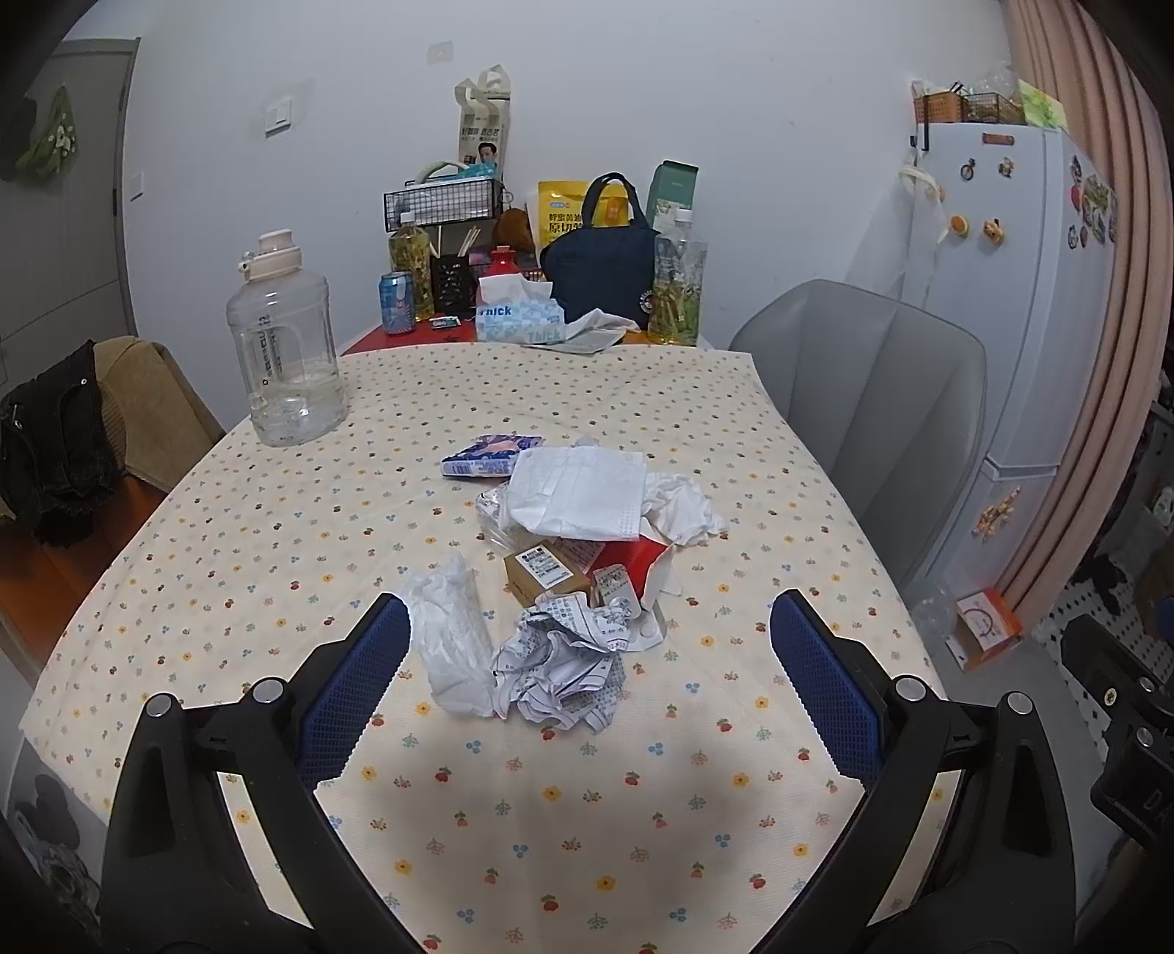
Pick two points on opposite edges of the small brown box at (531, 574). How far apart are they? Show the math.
True size ≈ 4.1 cm
Endpoints: (507, 579), (574, 566)
Apparent size = √((574 - 507)² + (579 - 566)²) = 68 px
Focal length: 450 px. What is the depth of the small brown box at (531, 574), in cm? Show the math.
Depth = focal length × true size / apparent size = 450 × 4.1 / 68 = 27.1 cm
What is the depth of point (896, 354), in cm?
59.1
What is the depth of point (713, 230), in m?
1.009
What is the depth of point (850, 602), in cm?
26.7
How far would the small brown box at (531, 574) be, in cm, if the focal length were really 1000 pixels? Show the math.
Depth = focal length × true size / apparent size = 1000 × 4.1 / 68 = 60.3 cm
